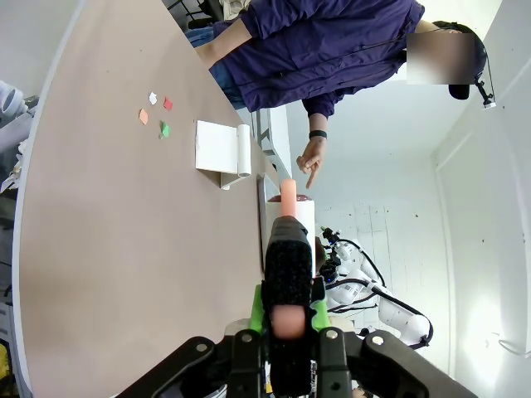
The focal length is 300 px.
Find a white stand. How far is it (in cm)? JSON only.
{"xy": [221, 145], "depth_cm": 58.4}
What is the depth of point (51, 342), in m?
0.201
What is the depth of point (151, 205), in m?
0.399
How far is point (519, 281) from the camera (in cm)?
186.7
